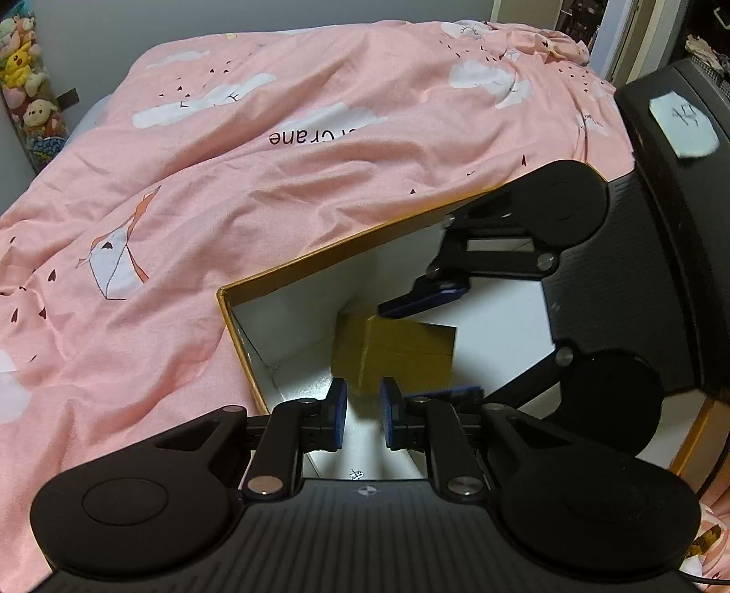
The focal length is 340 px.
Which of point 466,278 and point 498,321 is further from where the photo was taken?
point 498,321

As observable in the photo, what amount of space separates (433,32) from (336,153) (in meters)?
0.763

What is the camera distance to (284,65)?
0.405 metres

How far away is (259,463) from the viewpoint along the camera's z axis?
0.221 feet

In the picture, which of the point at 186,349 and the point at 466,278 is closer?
the point at 466,278

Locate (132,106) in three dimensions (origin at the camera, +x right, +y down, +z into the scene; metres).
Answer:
(-0.407, -0.346, 0.411)

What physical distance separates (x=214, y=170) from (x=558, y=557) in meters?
0.374

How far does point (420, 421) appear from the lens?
0.333 feet

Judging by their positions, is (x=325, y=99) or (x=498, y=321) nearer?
(x=498, y=321)

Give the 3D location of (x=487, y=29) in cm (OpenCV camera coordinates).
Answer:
(38.2, -86.6, 75.6)

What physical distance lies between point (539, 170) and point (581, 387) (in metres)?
0.094

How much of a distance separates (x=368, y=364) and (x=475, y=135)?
346 mm

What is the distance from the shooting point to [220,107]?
0.338 m

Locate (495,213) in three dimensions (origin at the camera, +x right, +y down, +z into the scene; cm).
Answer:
(6.2, -4.4, 15.1)

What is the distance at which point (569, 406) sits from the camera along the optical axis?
0.345ft

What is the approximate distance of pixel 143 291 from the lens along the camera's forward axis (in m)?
0.222

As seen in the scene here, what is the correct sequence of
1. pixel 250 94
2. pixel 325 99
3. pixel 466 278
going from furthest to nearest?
pixel 325 99 > pixel 250 94 > pixel 466 278

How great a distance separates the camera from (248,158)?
12.78 inches

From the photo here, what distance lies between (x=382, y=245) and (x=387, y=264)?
0.021 metres

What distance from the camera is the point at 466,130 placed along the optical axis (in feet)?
1.235

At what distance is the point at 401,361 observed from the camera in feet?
0.601

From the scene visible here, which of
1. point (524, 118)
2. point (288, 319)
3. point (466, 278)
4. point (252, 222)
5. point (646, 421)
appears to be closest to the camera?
point (646, 421)

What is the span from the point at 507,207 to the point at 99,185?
1.286 ft
